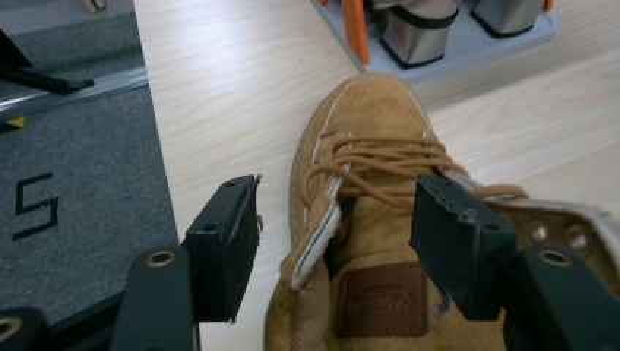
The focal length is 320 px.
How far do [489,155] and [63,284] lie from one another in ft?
3.39

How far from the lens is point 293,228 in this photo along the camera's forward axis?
0.23 meters

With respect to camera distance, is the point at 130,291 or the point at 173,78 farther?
the point at 173,78

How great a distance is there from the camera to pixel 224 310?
0.243 feet

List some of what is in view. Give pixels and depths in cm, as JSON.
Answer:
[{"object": "grey floor mat", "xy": [72, 212], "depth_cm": 93.8}, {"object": "tan boot", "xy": [364, 146], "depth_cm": 19.1}]

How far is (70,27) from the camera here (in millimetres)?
1380

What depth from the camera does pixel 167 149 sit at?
0.29 meters

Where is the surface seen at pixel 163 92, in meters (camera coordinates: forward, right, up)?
(0.320, -0.148, 0.084)

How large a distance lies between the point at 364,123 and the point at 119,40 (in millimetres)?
1509

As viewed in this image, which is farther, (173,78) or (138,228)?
(138,228)

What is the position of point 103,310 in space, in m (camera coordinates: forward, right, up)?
(0.063, -0.041, -0.027)

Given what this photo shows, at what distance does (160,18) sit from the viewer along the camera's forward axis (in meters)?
0.38

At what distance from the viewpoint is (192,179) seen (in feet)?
0.89

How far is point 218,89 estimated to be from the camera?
321 millimetres

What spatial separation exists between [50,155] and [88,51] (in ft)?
1.71

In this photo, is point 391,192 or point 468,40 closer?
point 391,192

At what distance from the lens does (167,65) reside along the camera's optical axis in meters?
0.34

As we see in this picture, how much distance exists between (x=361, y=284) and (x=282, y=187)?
138 millimetres
